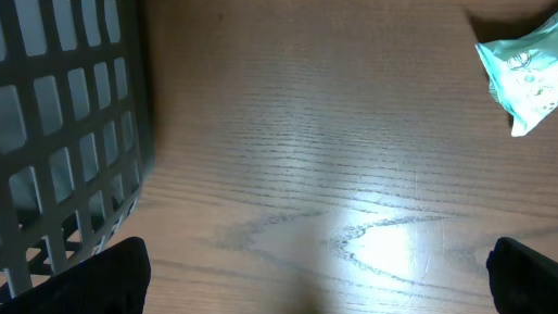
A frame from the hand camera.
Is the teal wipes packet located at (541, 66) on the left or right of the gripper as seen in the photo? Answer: right
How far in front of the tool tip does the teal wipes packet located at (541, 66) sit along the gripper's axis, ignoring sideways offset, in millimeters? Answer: 141
